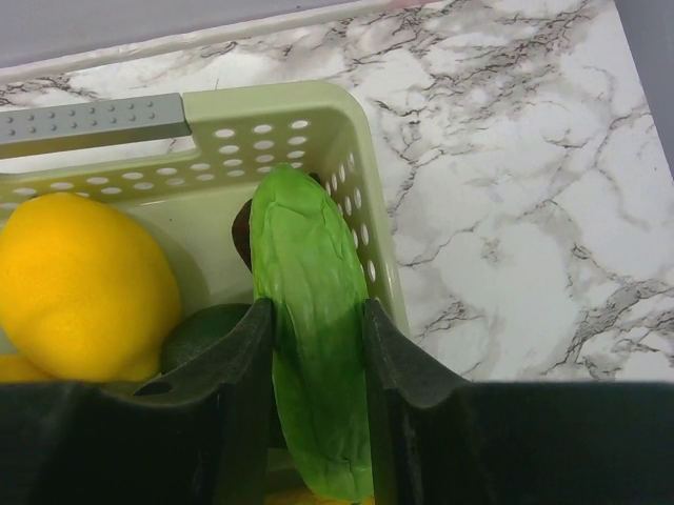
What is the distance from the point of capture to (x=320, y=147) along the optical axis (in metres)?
0.188

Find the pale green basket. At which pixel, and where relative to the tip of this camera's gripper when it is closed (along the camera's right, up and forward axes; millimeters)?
(317, 105), offset (-2, 75, 4)

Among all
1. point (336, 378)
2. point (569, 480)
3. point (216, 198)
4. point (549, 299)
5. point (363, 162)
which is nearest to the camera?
point (569, 480)

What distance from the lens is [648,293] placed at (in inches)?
10.44

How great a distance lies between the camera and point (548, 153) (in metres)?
0.262

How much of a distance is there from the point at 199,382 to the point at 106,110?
11.0 centimetres

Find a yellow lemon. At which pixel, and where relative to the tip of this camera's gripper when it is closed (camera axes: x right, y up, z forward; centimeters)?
(85, 285), offset (-8.9, 0.8, 0.4)

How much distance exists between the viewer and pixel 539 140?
26.1 centimetres

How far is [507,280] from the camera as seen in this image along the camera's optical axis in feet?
0.821

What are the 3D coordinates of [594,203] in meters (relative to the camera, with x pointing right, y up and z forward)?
(0.164, 0.033, 0.264)

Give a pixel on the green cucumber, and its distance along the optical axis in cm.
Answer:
[306,264], 13.7 cm

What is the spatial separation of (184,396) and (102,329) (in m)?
0.103

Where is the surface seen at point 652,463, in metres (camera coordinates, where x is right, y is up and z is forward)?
(0.023, -0.015, 0.030)

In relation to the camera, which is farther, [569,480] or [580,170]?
[580,170]

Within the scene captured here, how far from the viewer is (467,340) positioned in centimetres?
24.3

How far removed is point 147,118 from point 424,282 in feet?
0.544

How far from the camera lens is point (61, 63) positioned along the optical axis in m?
0.219

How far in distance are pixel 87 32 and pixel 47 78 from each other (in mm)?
33

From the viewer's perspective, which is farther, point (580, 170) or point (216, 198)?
point (580, 170)

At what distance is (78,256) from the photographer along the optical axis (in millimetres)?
153
